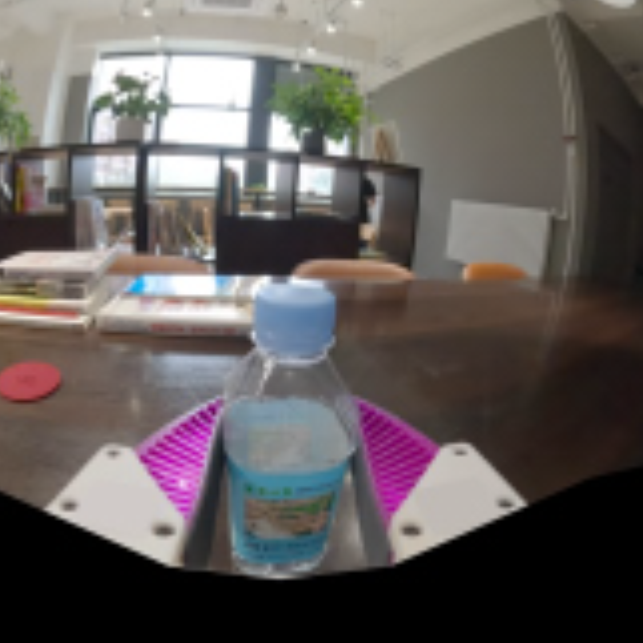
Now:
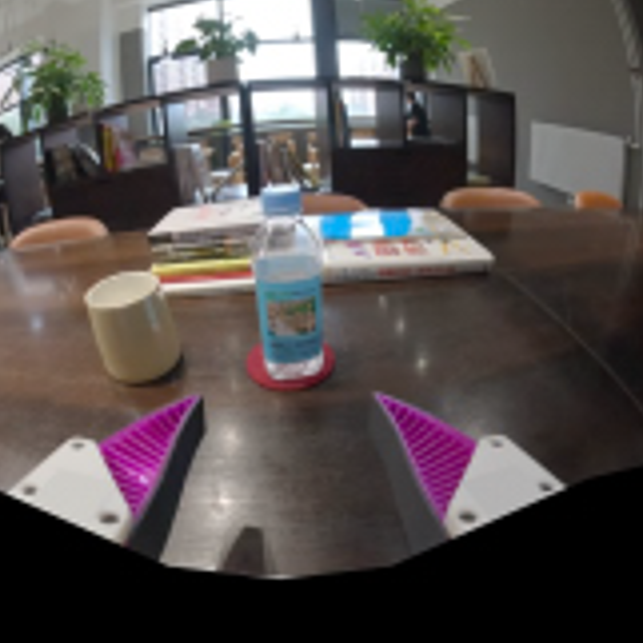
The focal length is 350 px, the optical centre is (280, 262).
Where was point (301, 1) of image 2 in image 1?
[245, 69]
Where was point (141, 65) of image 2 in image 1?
[84, 113]
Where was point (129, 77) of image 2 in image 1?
[71, 123]
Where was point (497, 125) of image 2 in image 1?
[400, 201]
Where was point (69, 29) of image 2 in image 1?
[27, 61]
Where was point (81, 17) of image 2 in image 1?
[40, 51]
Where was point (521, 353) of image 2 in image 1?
hidden
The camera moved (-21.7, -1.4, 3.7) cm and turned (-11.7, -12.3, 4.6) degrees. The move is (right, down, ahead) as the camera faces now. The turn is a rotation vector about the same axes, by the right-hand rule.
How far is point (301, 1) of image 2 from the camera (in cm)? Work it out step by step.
In image 1: (245, 69)
Lens distortion: too large to triangulate
Estimated depth ≈ 487.4 cm
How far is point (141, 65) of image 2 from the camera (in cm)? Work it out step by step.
In image 1: (84, 113)
Lens distortion: too large to triangulate
Estimated depth ≈ 524.0 cm
